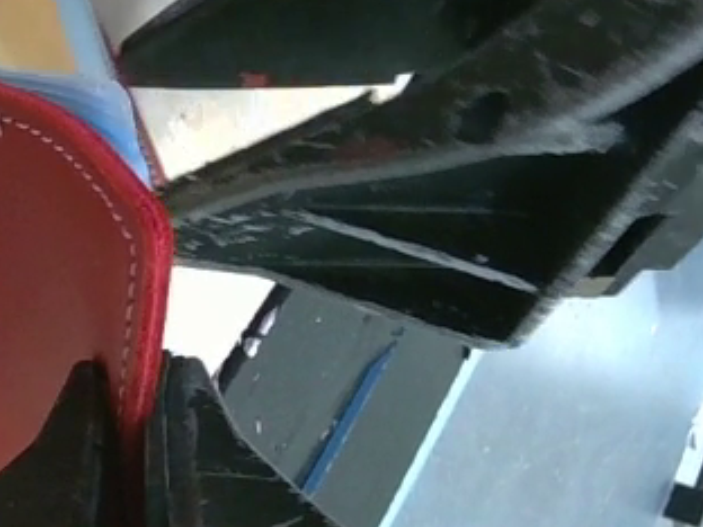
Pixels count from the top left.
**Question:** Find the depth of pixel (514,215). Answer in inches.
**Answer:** It's roughly 7.3 inches from the lens.

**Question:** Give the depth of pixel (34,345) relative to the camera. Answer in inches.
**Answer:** Roughly 5.8 inches.

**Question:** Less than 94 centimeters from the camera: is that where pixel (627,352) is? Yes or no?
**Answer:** Yes.

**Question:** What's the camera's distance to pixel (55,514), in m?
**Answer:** Maybe 0.082 meters.

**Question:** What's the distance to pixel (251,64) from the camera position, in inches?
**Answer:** I'd estimate 8.5 inches.

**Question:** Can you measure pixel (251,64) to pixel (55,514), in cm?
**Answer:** I get 14.8 centimeters.

